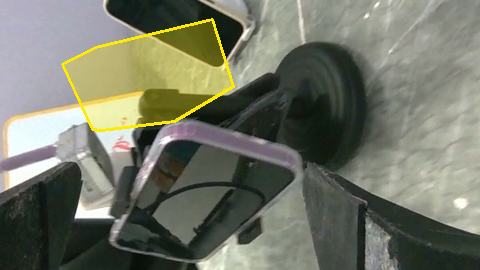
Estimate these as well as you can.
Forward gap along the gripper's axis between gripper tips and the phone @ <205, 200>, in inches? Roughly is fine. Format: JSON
{"answer_in": 1}

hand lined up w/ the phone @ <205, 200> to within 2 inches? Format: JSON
{"answer": false}

